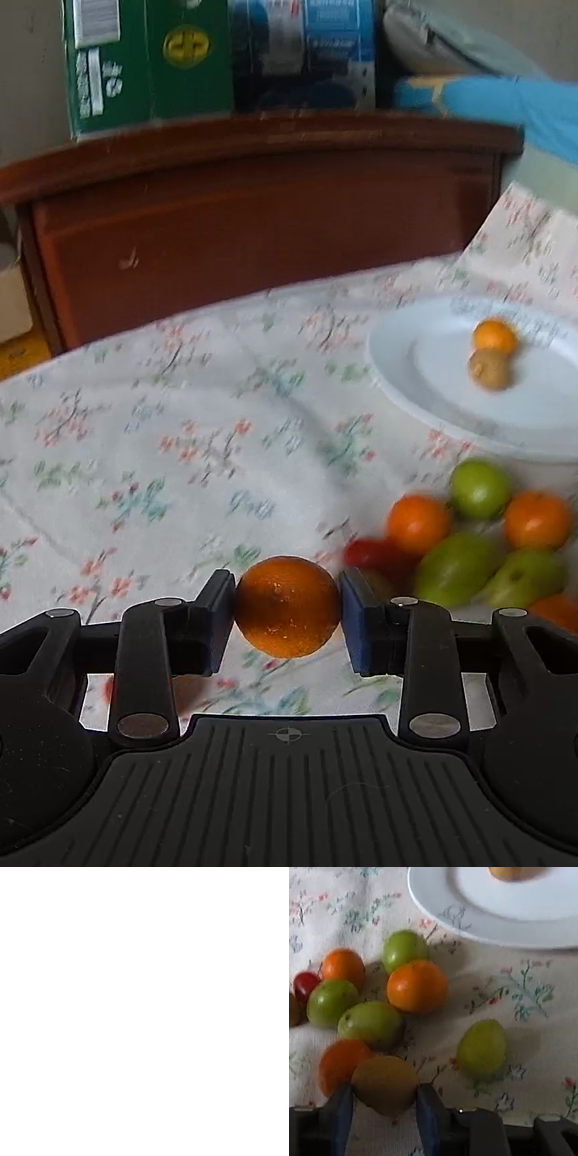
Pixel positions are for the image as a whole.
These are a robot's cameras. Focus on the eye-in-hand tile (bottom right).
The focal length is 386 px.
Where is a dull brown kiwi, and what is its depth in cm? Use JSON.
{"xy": [384, 1085], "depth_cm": 14.2}
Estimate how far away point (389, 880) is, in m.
0.33
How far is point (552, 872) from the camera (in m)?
0.27
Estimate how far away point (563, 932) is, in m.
0.21
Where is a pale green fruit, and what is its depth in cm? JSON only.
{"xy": [482, 1049], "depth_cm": 17.3}
